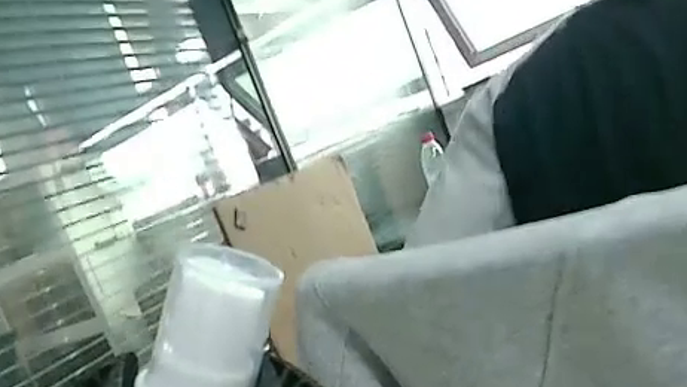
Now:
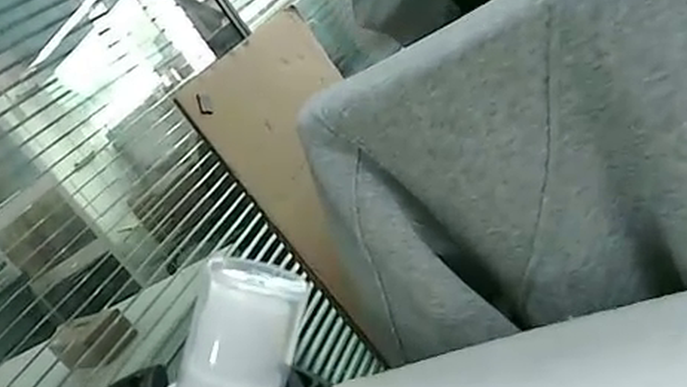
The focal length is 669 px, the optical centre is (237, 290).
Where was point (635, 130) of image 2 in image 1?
[634, 375]
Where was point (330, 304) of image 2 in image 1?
out of view
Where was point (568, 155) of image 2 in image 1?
[566, 380]
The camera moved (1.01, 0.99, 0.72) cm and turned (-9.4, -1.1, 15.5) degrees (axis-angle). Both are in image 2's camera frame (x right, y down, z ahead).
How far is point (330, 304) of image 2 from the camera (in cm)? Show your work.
Same point in image 1: out of view, so can't triangulate
Depth ≈ 106.4 cm
